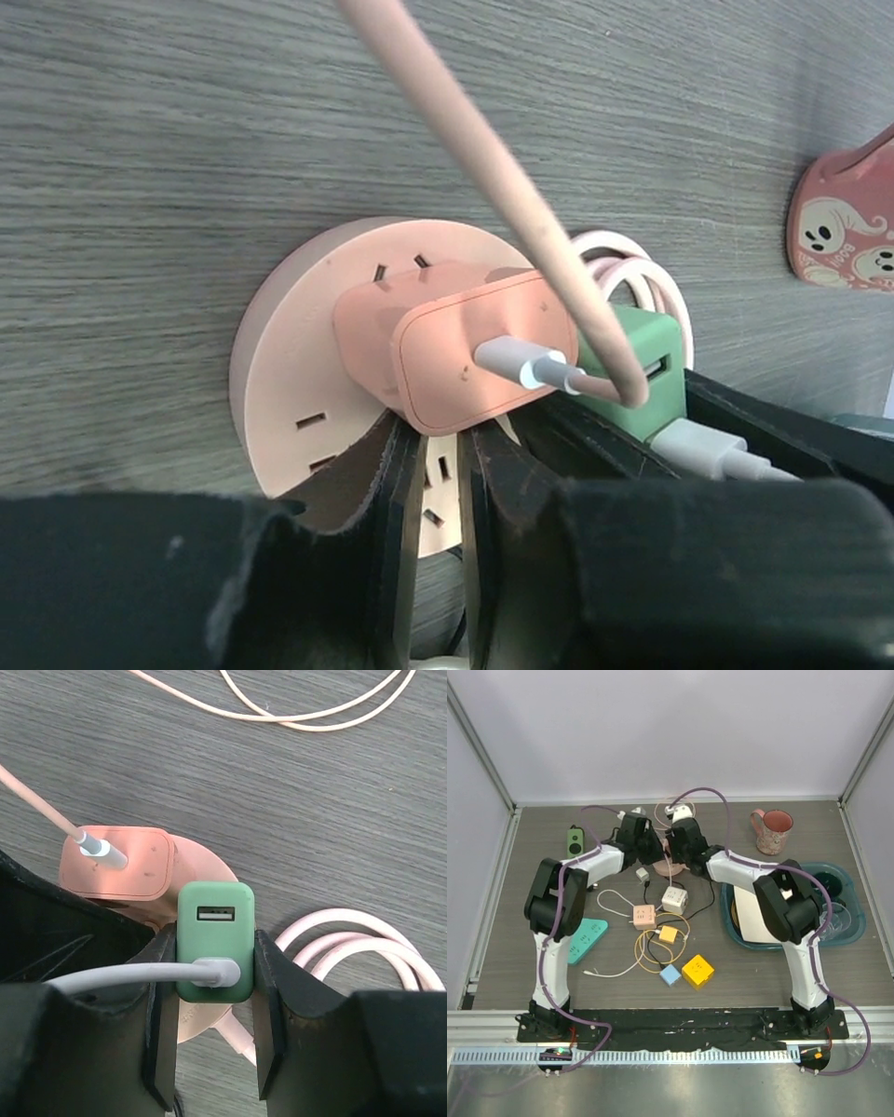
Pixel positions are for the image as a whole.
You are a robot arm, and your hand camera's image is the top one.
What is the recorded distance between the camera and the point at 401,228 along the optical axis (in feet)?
0.460

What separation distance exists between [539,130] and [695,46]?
0.108 meters

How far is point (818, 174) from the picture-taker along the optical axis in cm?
32.2

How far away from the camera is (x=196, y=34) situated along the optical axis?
133 mm

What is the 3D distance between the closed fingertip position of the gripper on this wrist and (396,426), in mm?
33

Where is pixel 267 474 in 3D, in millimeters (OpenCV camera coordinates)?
(-46, 35, 138)

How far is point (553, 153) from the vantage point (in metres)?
0.211

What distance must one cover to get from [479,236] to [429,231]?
0.054 ft

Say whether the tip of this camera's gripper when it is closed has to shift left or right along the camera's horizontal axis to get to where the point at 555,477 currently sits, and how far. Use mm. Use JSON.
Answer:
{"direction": "right", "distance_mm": 21}

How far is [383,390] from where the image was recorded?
116mm

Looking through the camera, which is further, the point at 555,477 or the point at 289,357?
the point at 289,357

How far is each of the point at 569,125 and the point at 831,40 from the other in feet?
0.777

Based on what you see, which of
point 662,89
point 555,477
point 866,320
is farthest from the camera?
point 866,320

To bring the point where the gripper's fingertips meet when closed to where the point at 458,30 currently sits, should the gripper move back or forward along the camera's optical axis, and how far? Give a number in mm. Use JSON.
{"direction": "forward", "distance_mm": 27}

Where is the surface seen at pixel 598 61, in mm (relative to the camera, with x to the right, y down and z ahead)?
(59, -110, 216)

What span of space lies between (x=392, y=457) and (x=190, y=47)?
11.2cm

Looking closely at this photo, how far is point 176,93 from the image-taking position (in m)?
0.133

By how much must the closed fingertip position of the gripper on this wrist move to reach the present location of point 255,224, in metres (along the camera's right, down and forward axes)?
(-0.050, -0.050, 0.001)

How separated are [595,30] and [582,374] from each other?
0.576ft

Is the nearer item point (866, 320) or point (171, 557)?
point (171, 557)

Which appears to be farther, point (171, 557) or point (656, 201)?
point (656, 201)

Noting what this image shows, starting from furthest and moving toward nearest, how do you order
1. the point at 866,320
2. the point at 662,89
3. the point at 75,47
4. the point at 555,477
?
the point at 866,320, the point at 662,89, the point at 75,47, the point at 555,477

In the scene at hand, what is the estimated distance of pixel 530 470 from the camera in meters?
0.091

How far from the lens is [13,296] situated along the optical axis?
0.402 feet

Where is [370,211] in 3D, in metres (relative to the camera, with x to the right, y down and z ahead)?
(-0.024, -0.039, 0.171)

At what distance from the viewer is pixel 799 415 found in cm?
12.6

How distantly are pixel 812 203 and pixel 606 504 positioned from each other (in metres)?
0.363
